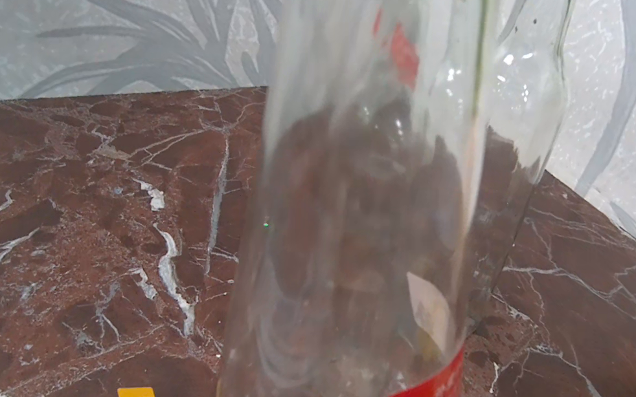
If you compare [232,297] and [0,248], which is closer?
[232,297]

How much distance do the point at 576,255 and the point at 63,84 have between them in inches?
25.91

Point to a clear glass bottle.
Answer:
[361,193]

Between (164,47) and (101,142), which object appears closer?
(101,142)

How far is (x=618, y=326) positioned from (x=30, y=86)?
0.72 m

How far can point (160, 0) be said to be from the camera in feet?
2.10

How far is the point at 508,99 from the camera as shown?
223 mm

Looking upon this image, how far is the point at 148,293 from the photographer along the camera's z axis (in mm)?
356

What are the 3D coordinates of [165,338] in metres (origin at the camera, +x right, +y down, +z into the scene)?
(-0.103, 0.093, 0.323)

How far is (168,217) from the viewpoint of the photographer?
1.403ft

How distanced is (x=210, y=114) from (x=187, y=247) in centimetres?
23.4

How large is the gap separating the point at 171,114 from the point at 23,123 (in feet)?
0.46

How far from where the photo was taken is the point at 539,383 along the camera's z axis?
29.6 centimetres

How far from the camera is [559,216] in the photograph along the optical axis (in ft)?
1.55

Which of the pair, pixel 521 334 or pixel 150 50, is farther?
pixel 150 50

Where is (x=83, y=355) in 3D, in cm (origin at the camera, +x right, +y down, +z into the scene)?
(-14.9, 9.8, 31.0)

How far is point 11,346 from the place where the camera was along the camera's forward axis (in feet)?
1.03

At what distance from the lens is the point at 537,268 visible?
0.40 metres
